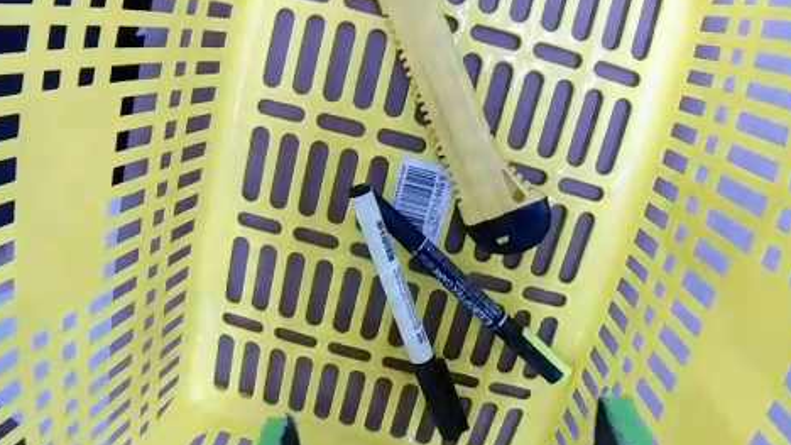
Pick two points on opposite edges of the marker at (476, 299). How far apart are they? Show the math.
Physical span ≈ 13.3 cm
Edges: (353, 188), (562, 376)
Apparent span = sqrt((562 - 353)^2 + (376 - 188)^2) = 281 px
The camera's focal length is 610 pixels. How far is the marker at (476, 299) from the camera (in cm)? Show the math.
Depth = focal length * physical span / apparent span = 610 * 13.3 / 281 = 28.9 cm
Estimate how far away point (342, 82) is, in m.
0.256
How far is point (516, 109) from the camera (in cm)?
25.8
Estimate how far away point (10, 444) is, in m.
0.164
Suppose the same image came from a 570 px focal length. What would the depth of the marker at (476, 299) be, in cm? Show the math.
Depth = focal length * physical span / apparent span = 570 * 13.3 / 281 = 27.0 cm
